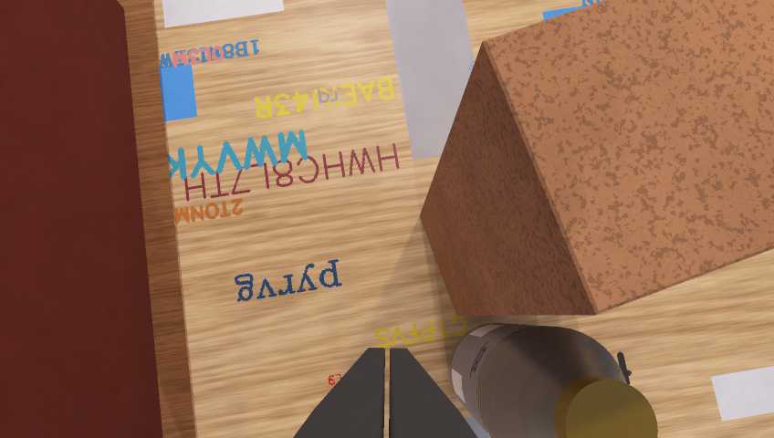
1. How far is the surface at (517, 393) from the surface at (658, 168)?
about 0.12 m
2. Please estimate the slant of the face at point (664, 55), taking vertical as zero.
about 90°
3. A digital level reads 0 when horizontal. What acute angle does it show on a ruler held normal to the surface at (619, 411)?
about 90°
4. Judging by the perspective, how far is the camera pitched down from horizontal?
about 80°
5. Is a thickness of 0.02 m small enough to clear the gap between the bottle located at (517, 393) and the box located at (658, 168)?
no
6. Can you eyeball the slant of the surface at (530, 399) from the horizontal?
about 65°
